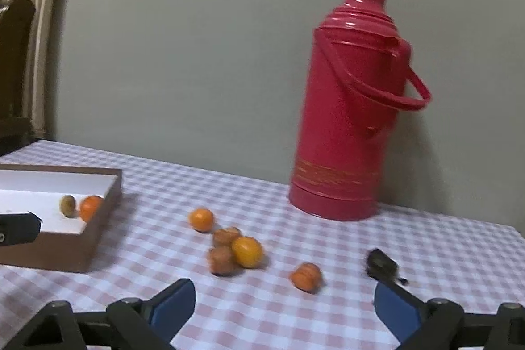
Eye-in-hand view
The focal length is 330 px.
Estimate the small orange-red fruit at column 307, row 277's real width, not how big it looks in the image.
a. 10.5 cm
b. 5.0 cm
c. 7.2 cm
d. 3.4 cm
d. 3.4 cm
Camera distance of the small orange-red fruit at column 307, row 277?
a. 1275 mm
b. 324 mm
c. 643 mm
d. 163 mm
b. 324 mm
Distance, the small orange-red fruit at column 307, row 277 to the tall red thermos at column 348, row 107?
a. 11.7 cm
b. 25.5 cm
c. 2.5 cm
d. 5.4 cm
b. 25.5 cm
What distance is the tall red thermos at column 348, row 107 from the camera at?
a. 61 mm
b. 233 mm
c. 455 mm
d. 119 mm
c. 455 mm
